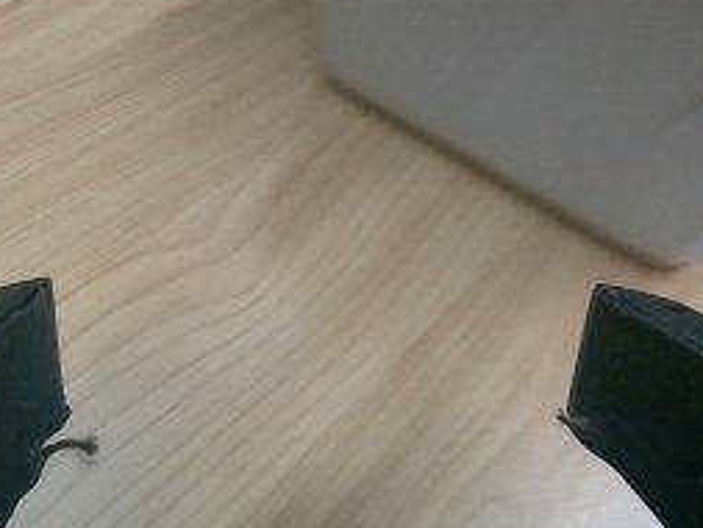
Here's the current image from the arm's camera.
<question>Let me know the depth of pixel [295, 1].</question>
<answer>28.7 centimeters</answer>
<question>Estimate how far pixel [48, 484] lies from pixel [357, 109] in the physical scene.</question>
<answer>17.6 centimeters</answer>
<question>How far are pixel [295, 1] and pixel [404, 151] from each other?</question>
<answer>10.6 centimeters</answer>
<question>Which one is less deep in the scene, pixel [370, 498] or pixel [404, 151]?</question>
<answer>Pixel [370, 498]</answer>
